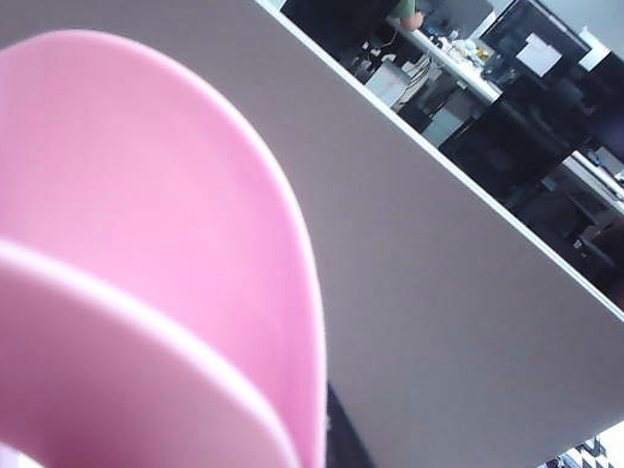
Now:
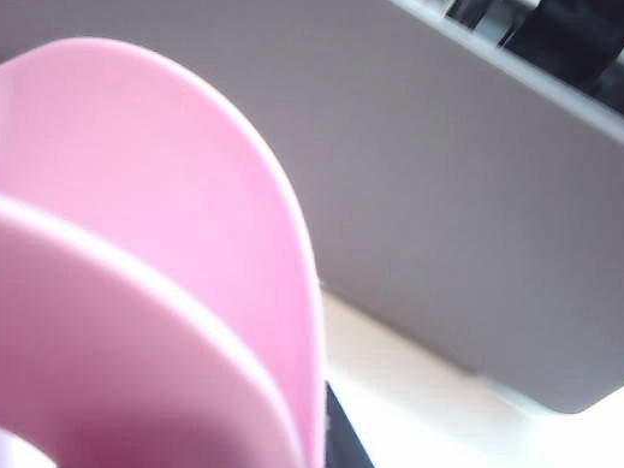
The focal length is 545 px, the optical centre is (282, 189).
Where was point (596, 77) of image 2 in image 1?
[538, 181]
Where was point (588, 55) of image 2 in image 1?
[534, 158]
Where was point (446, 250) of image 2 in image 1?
[346, 317]
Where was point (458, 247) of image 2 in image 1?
[358, 315]
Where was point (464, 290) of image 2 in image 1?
[359, 360]
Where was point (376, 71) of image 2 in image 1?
[299, 129]
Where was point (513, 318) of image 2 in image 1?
[403, 396]
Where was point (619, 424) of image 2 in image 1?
out of view
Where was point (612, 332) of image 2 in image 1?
[495, 424]
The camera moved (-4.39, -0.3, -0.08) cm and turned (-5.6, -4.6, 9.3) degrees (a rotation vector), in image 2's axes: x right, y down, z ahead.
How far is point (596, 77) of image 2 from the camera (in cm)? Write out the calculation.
Same point in image 1: (538, 181)
Lens distortion: small
Corrected for the turn = (538, 181) rotated by (5.6, 4.6, -9.3) degrees = (587, 79)
Parallax in x = 587 − 596 = -9 px, too small to triangulate
Depth ≈ 294.5 cm
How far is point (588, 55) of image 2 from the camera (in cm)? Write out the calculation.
Same point in image 1: (534, 158)
Lens distortion: small
Corrected for the turn = (534, 158) rotated by (5.6, 4.6, -9.3) degrees = (580, 55)
Parallax in x = 580 − 588 = -8 px, too small to triangulate
Depth ≈ 289.7 cm
